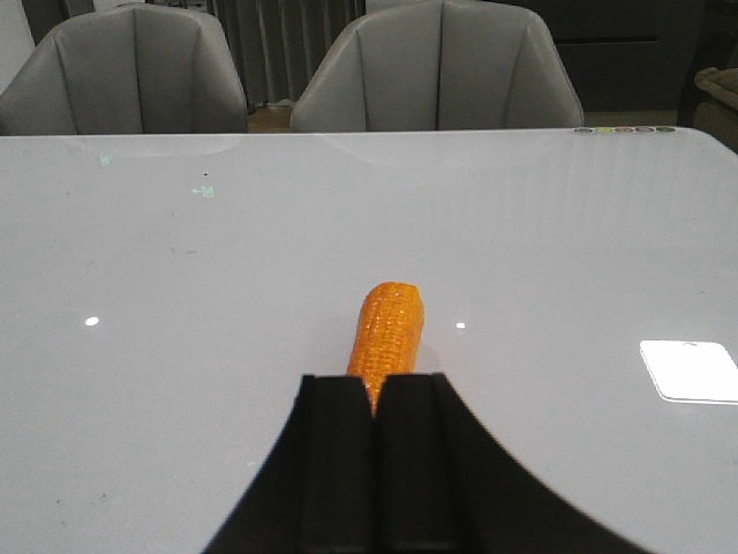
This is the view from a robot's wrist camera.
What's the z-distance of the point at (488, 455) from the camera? approx. 0.089 metres
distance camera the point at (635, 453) approx. 0.318 metres
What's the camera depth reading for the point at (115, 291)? approx. 0.491 metres
